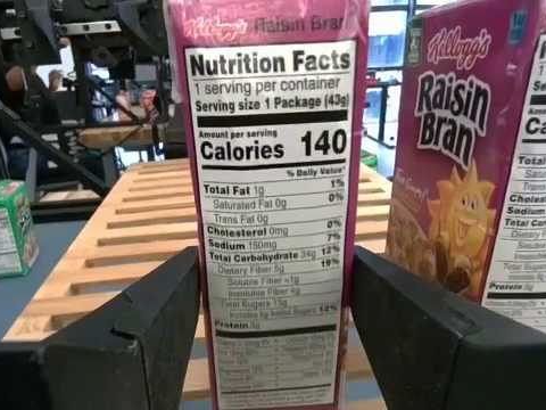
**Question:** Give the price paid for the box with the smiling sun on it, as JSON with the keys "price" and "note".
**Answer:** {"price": null, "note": "The photo doesn't show what was paid for the box, so I can't tell."}

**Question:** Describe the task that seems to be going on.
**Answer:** A gripper seems to be grasping a small Raisin Bran cereal box to pick it up or move it.

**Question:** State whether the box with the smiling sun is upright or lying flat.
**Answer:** Upright

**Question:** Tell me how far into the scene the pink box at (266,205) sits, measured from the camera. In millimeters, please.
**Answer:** 88 mm or so.

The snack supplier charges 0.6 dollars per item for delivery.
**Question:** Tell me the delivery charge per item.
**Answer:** The delivery charge is 0.6 dollars per item.

